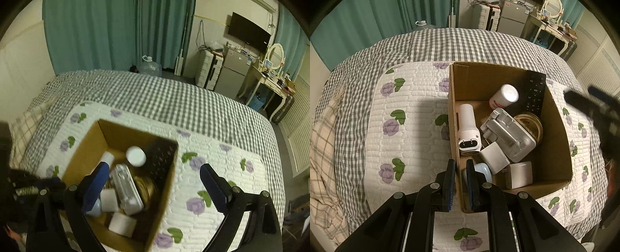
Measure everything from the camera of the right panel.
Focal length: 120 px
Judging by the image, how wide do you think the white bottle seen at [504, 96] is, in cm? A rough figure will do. 3
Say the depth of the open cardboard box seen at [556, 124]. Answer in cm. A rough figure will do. 16
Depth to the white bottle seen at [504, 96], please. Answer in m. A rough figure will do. 0.19
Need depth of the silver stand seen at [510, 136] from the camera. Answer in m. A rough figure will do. 0.19
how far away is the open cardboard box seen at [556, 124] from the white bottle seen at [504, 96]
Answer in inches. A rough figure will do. 4
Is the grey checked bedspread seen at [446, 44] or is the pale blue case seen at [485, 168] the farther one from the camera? grey checked bedspread
